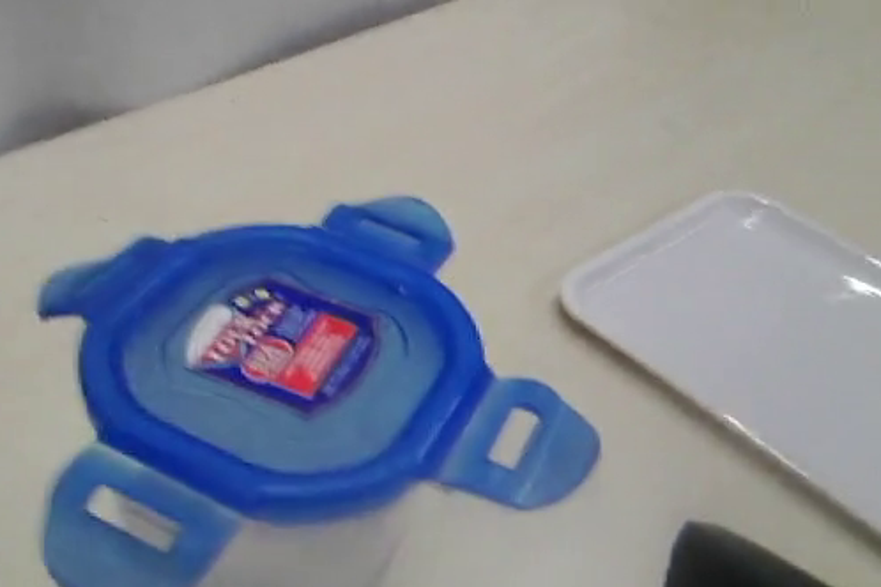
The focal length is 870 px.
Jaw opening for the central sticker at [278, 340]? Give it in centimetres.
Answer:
approximately 3.7cm
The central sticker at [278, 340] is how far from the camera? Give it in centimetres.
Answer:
approximately 18.1cm
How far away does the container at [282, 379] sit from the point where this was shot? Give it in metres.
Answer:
approximately 0.173m
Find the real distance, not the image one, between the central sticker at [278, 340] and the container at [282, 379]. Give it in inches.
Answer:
approximately 0.5in
